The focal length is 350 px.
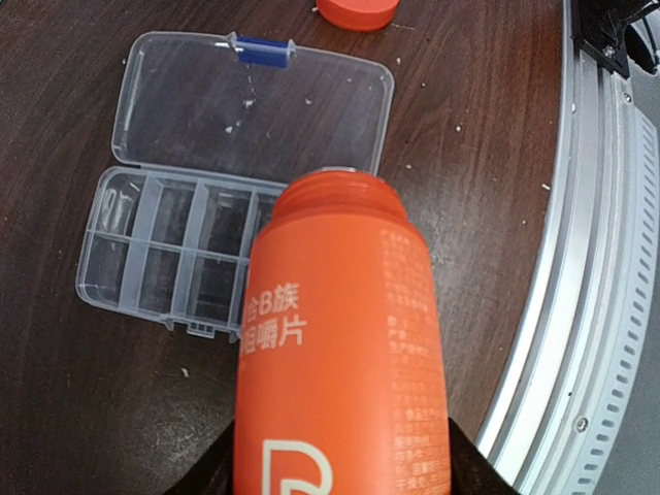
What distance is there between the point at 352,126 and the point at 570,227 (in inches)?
5.91

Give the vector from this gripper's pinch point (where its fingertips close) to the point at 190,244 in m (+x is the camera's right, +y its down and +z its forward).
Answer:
(-0.069, -0.059, 0.056)

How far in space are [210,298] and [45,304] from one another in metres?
0.098

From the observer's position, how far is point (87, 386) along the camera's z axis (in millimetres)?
136

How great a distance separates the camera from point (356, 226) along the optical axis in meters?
0.076

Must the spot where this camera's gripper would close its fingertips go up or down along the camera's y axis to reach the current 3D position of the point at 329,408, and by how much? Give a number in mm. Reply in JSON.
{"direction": "up", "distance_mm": 26}

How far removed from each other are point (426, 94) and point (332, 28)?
71 millimetres

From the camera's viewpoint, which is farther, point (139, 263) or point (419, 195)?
point (419, 195)

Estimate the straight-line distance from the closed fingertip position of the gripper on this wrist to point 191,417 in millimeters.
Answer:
91

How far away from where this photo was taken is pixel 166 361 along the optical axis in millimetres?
145

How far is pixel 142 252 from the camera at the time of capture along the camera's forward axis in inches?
5.70

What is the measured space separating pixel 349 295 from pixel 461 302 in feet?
0.395

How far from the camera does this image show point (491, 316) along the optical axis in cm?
17.2

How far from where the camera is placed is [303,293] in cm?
6.9

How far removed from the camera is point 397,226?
0.081 metres

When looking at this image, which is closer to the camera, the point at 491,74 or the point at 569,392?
the point at 569,392

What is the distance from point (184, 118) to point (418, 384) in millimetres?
169

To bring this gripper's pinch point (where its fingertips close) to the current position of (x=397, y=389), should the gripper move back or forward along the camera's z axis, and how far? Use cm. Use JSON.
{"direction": "back", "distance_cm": 3.2}

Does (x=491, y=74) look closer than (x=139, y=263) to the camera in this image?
No

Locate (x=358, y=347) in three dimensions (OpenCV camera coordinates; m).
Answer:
(0.004, 0.016, 0.063)

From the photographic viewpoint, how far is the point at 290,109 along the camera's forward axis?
17.0cm

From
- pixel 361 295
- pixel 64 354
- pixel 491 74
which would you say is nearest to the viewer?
pixel 361 295

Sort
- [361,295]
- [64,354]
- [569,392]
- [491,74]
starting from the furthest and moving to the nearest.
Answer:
1. [491,74]
2. [569,392]
3. [64,354]
4. [361,295]

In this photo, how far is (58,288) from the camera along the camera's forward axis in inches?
5.51

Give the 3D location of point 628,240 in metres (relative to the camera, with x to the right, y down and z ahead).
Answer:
(0.213, -0.013, 0.195)

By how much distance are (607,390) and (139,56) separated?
37.1 centimetres

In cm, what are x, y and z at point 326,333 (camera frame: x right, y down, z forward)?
(-0.2, 1.4, 6.4)
